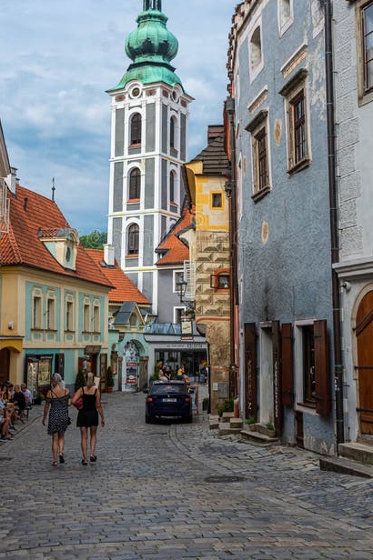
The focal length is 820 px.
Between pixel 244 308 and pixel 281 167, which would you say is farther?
pixel 244 308

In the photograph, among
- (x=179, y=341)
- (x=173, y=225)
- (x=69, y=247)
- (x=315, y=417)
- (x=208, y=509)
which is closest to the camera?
(x=208, y=509)

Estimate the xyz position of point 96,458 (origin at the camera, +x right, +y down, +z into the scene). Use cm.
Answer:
(-176, 350, 1629)

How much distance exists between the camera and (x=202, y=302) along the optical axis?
28204 mm

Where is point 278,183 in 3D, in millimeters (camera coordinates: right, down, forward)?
(2050, -2153, 18226)

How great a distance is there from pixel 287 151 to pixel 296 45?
2.21m

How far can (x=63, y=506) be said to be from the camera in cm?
1048

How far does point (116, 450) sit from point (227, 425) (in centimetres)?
453

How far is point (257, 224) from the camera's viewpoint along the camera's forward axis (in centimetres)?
2035

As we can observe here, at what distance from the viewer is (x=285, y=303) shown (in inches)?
701

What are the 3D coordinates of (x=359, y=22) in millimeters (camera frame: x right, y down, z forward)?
(2979, -4427, 13976)

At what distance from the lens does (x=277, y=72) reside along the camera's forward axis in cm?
1833

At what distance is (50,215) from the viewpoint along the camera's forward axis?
46231mm

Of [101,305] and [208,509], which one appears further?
[101,305]

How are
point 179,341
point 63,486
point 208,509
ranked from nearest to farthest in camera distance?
point 208,509
point 63,486
point 179,341

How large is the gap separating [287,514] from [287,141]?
31.0ft

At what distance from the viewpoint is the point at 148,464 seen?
15785mm

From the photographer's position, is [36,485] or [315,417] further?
[315,417]

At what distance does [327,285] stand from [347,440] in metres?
2.77

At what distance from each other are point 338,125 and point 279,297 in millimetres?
4821

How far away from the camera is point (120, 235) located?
259 ft

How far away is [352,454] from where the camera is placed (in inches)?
537

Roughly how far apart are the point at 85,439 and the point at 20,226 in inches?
1029
